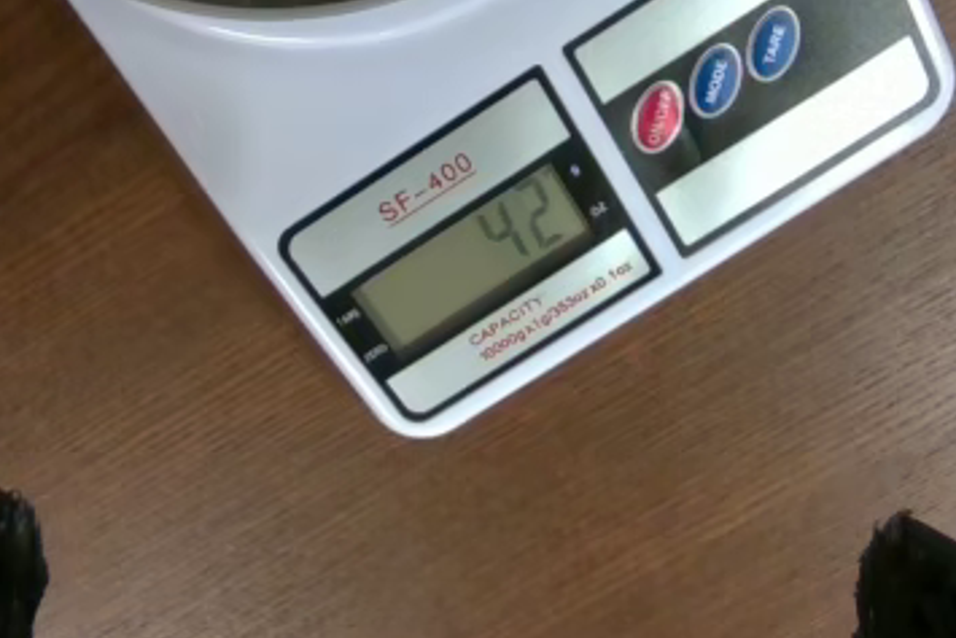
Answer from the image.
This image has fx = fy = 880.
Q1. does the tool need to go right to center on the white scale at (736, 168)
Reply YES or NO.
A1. YES.

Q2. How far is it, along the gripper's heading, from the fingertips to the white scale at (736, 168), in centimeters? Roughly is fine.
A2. 11 cm.

